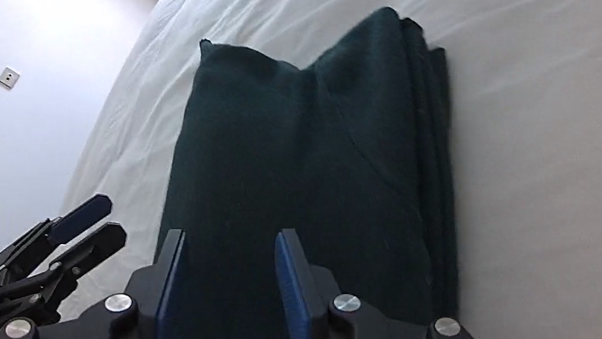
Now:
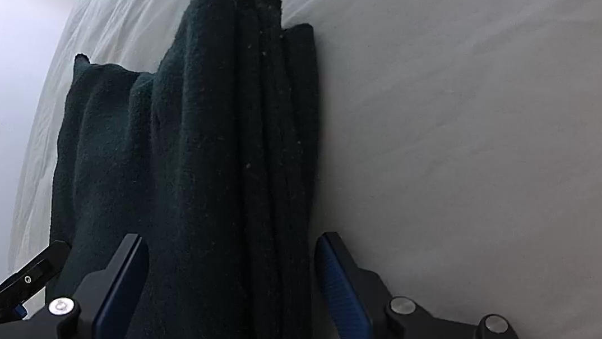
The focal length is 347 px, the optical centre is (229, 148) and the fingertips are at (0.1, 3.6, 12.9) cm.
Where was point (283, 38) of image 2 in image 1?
[433, 51]
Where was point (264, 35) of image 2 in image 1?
[421, 50]
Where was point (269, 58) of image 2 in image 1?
[428, 67]
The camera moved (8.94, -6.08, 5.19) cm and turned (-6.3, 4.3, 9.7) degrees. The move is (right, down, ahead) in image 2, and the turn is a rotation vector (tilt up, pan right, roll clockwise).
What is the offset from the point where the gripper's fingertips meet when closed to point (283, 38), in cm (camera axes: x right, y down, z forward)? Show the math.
Match in image 1: (433, 51)
Lens distortion: too large to triangulate
Estimated depth: about 15.6 cm
Right of the camera: about 2.6 cm
Down from the camera: about -5.2 cm
From the fingertips = (right, down, depth) - fingertips = (2.6, -5.2, 15.6) - (0.1, 3.6, 12.9) = (2.5, -8.8, 2.7) cm
Is that point where the fingertips would close? no
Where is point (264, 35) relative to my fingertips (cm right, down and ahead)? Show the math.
Match in image 1: (421, 50)
Lens distortion: too large to triangulate
Estimated depth: about 15.0 cm
Right of the camera: about 1.6 cm
Down from the camera: about -5.1 cm
From the fingertips = (right, down, depth) - fingertips = (1.6, -5.1, 15.0) - (0.1, 3.6, 12.9) = (1.5, -8.7, 2.1) cm
Is that point where the fingertips would close? no
